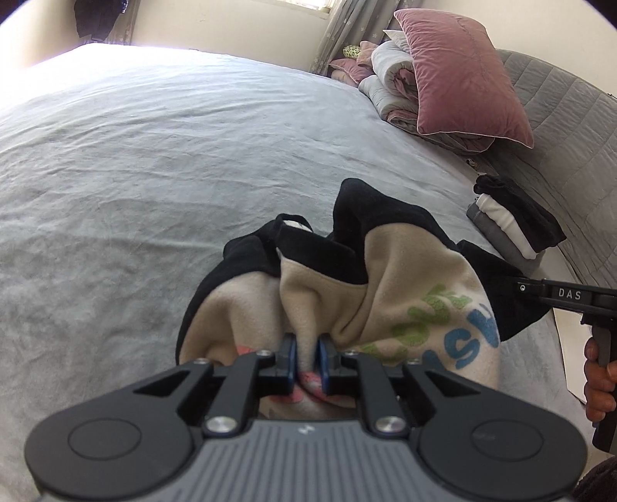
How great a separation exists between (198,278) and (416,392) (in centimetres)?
18.6

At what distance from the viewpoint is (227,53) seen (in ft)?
5.937

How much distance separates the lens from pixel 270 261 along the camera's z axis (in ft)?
0.509

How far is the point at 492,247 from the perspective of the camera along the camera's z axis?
1.555 ft

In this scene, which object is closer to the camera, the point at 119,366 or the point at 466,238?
the point at 119,366

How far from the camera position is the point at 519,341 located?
0.301 m

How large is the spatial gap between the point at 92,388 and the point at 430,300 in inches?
7.94

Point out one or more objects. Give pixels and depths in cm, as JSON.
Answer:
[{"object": "gray bed", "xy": [162, 162], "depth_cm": 30.7}, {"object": "pink pillow", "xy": [462, 70], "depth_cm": 64.4}]

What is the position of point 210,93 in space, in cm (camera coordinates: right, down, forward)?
(-22.3, -41.7, 55.2)

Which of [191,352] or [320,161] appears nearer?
[191,352]

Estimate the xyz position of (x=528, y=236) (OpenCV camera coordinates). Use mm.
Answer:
(404, -65, 408)

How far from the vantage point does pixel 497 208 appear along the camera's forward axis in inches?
17.91

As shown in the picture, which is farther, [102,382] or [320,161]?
[320,161]

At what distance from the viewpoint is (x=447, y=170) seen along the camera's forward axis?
70.1 centimetres

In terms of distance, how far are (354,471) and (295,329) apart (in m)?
0.090

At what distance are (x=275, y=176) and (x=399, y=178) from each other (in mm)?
275

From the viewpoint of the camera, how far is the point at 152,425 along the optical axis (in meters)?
0.054

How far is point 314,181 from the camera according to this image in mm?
391
